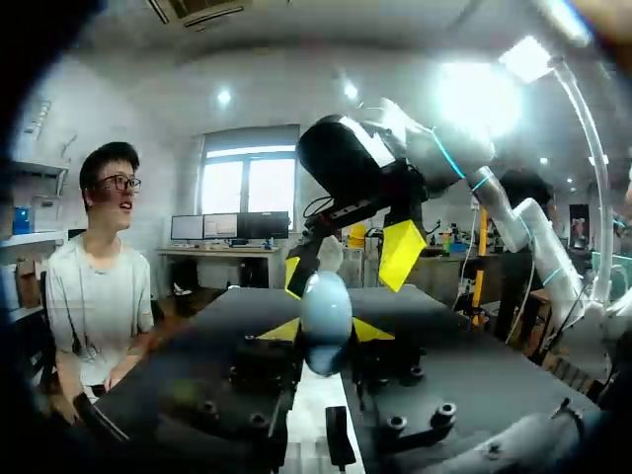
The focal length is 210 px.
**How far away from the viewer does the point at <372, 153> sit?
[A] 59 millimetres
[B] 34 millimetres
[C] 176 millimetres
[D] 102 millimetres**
C

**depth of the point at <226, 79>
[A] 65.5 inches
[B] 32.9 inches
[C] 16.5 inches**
A

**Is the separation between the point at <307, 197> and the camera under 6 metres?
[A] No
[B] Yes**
B

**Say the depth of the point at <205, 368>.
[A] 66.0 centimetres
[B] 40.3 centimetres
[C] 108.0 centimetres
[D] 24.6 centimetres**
D

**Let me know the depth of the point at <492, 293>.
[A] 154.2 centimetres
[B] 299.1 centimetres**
A

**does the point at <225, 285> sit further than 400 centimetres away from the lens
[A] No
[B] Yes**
A

